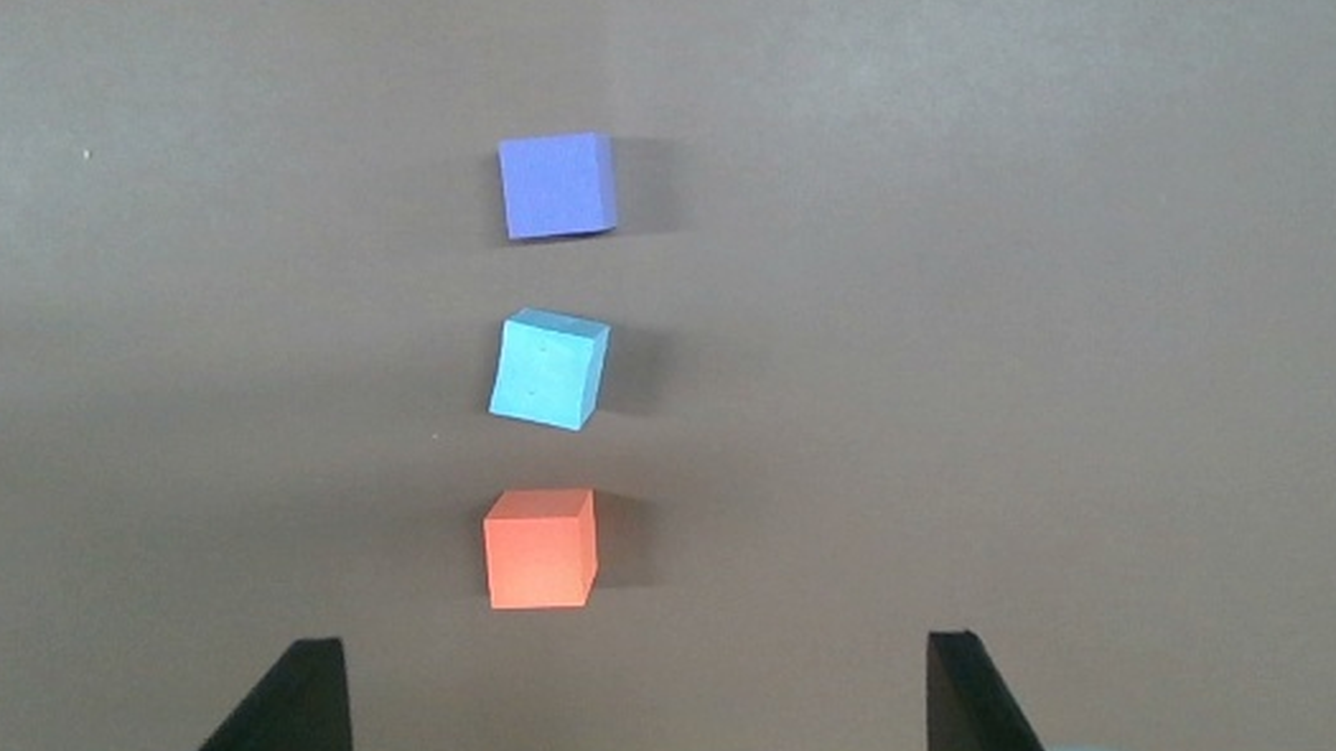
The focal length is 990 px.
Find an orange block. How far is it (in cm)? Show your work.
Position in the image: (535, 530)
Edges: (540, 490), (540, 607)
Apparent size = 607 - 490 = 117 px
Real size ≈ 7.7 cm
Depth = focal length · real size / apparent size = 990 · 7.7 / 117 = 65.2 cm
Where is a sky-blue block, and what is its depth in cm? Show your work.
Position in the image: (553, 355)
Edges: (500, 359), (600, 378)
Apparent size = √((600 - 500)² + (378 - 359)²) = 102 px
Real size ≈ 6.4 cm
Depth = focal length · real size / apparent size = 990 · 6.4 / 102 = 62.1 cm
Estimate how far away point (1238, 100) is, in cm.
62.6
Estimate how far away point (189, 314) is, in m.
0.69
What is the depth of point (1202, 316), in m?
0.65
